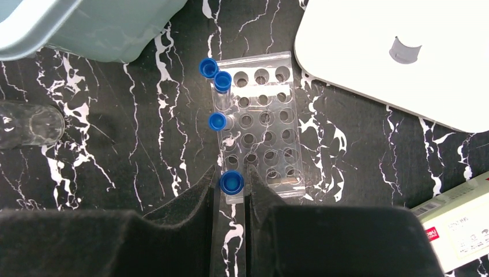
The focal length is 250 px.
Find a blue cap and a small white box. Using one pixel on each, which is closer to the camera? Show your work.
Blue cap: pixel (231, 181), depth ≈ 12.8 cm
Small white box: pixel (452, 214), depth ≈ 23.3 cm
Comparison: 12.8 < 23.3
Answer: blue cap
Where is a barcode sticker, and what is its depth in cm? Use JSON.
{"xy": [432, 205], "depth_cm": 24.9}
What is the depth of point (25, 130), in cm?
22.3
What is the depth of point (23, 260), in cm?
3.0
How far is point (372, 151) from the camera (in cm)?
26.3
